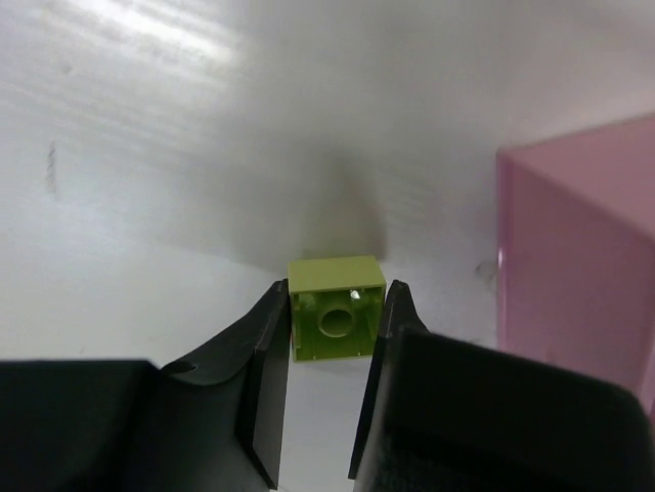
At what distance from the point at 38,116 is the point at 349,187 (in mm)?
102

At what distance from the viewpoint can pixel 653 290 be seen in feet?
0.37

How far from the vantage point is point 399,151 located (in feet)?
0.46

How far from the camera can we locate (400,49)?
0.12 metres

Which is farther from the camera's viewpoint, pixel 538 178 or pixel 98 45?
pixel 538 178

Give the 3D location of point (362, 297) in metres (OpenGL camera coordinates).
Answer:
(0.012, -0.016, -0.137)

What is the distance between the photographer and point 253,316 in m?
0.12

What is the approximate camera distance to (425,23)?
0.12m

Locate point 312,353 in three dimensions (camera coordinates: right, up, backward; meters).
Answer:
(-0.005, -0.036, -0.141)

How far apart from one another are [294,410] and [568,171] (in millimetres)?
159

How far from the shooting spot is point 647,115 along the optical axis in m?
0.14

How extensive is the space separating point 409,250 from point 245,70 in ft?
0.29

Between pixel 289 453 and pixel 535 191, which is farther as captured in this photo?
pixel 289 453

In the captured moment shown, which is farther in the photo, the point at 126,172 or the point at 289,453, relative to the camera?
the point at 289,453

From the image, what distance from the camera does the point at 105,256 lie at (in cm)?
14.8

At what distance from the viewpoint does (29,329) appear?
0.16m

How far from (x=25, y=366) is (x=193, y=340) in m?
0.14
